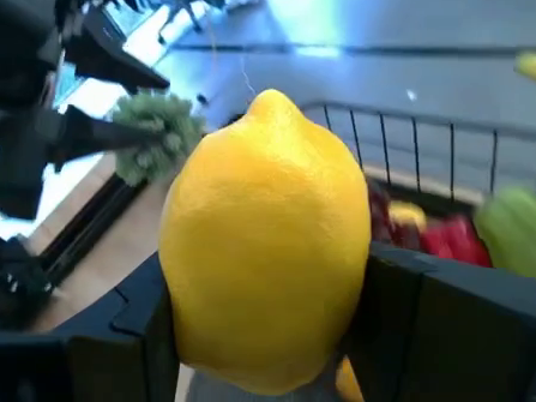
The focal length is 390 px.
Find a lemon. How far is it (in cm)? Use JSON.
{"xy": [265, 229], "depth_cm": 7.5}
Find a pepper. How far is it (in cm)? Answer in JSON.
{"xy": [450, 239], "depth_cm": 29.0}
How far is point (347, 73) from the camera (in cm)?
199.1
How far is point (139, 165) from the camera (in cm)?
52.6
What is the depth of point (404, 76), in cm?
178.9
